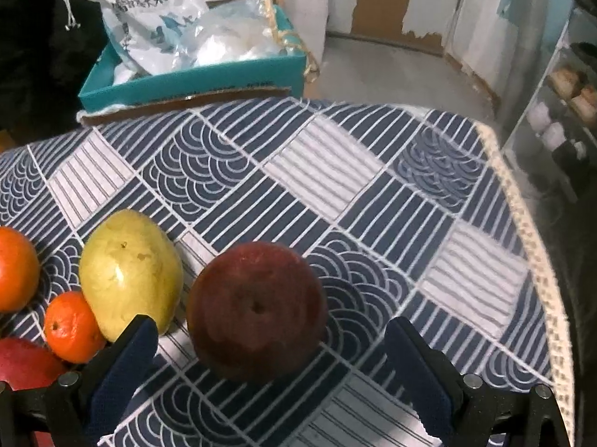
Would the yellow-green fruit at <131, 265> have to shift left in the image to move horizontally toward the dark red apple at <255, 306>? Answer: no
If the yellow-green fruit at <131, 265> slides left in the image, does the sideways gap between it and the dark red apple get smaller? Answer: no
